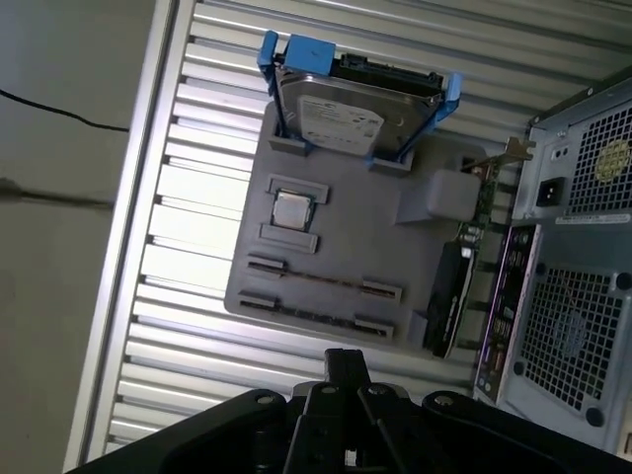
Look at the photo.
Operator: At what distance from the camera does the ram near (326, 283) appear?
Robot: It's 0.370 m away.
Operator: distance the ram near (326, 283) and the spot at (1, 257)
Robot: That's roughly 1.258 m.
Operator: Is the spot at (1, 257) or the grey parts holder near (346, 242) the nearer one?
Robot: The grey parts holder near (346, 242) is closer to the camera.
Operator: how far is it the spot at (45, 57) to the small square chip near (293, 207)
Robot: Best guess: 1.263 m.
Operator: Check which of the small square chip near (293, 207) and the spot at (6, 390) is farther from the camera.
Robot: The spot at (6, 390), I'd say.
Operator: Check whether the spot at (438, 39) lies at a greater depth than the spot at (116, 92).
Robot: no
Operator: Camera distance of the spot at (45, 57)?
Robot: Depth: 1.178 m.
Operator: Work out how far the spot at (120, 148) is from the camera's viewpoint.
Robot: Close to 1.171 m.
